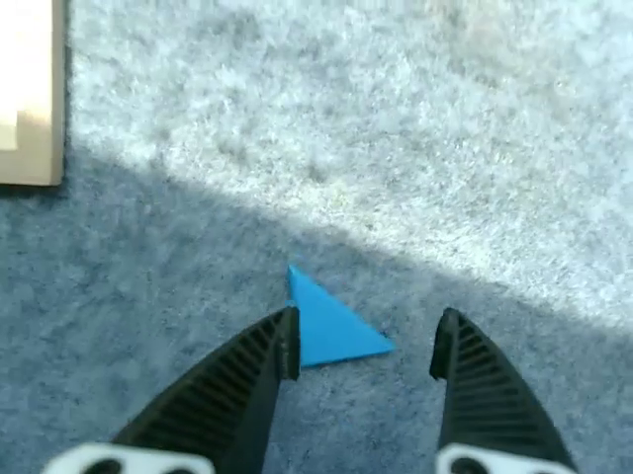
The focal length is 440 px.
1. Given the spot at (525, 233) and the spot at (44, 46), return the one closer to the camera.
Options: the spot at (525, 233) | the spot at (44, 46)
the spot at (44, 46)
2. Given the spot at (313, 440) and the spot at (39, 95), return the one closer to the camera.
Options: the spot at (39, 95) | the spot at (313, 440)
the spot at (39, 95)
3. Given the spot at (582, 286) and the spot at (338, 112), return the one closer to the camera.
Options: the spot at (582, 286) | the spot at (338, 112)
the spot at (338, 112)
4. please estimate depth for the spot at (203, 315)
Options: 15.0 cm | 24.7 cm
15.0 cm
5. How much distance lies between the spot at (525, 233) and the spot at (203, 315), point to point?
Options: 16.8 cm | 11.8 cm | 23.9 cm | 8.3 cm
11.8 cm
6. In the actual world, the spot at (582, 286) is how far from the spot at (44, 46)?
Options: 11.4 cm | 19.6 cm
19.6 cm
